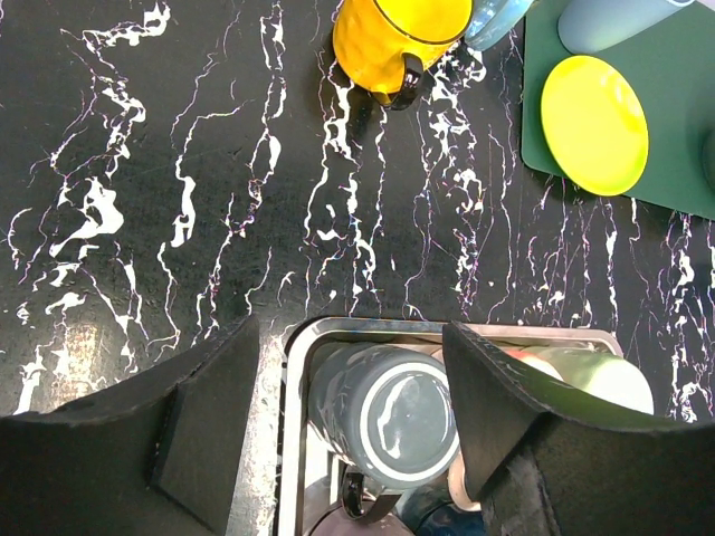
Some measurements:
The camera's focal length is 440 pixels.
the yellow mug at column 398, row 38 distance to camera (cm): 30.1
point column 333, row 39 depth (cm): 36.1
camera depth of the dark grey mug at column 391, row 413 (cm): 26.2
depth to point column 664, row 115 (cm): 52.2
point column 400, row 155 z distance from camera (cm): 38.3
camera range to point column 491, row 266 (cm): 40.7
